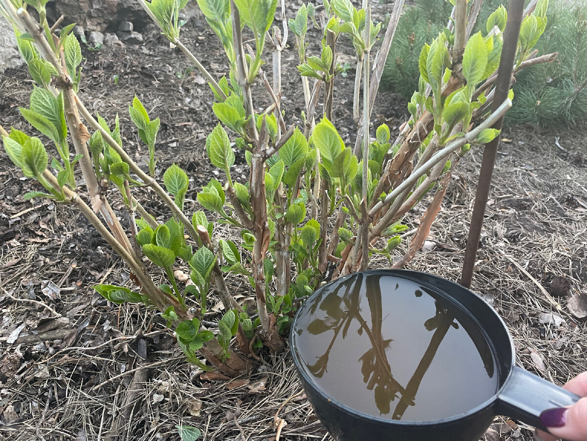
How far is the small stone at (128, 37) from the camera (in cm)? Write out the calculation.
Endpoints: (118, 37), (143, 37)
Physical span ≈ 7.1 cm
Apparent span = 143 − 118 = 25 px
Focal length ≈ 450 px
Distance = focal length × physical span / apparent span = 450 × 7.1 / 25 = 127.8 cm
